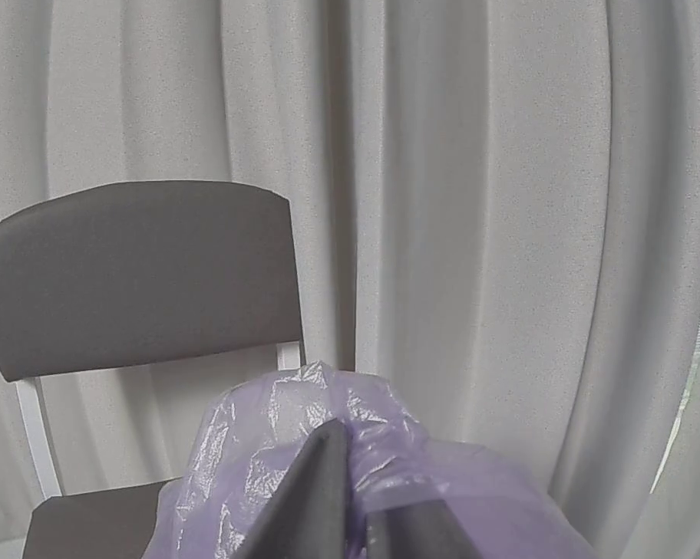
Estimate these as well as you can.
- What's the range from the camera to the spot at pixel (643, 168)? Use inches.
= 13.3
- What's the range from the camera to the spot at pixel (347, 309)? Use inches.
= 17.5
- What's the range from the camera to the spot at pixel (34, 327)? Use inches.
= 14.2
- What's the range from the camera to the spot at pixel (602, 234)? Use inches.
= 12.6
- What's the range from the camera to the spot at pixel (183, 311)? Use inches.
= 17.4
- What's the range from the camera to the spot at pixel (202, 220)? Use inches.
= 17.2
